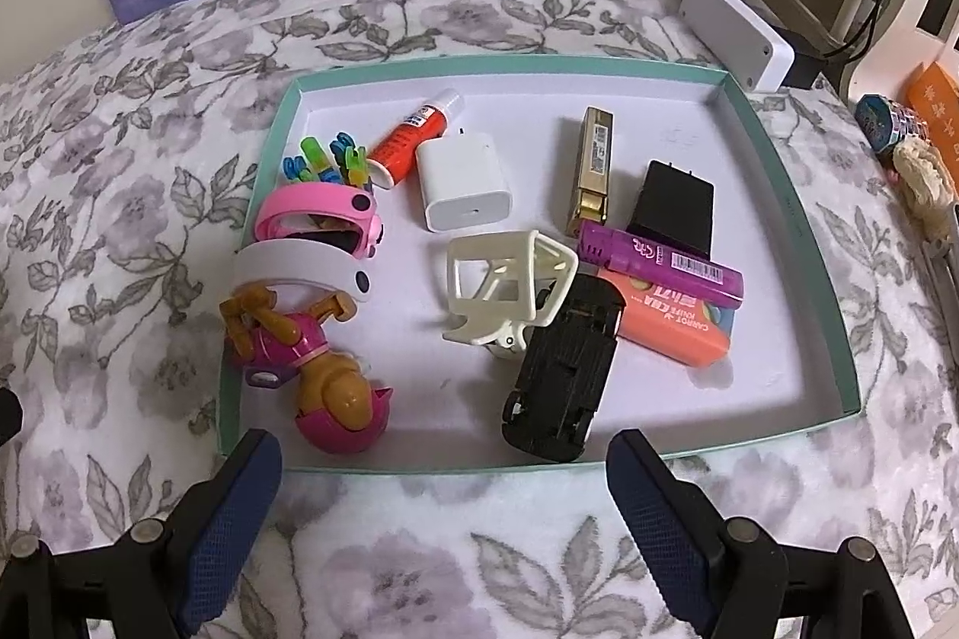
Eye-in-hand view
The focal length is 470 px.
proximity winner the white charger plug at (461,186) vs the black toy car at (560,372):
black toy car
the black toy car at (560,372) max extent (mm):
74
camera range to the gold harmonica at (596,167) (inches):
8.6
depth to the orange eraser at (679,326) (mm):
180
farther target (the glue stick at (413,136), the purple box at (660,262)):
glue stick
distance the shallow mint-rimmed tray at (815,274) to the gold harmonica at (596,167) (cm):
13.3
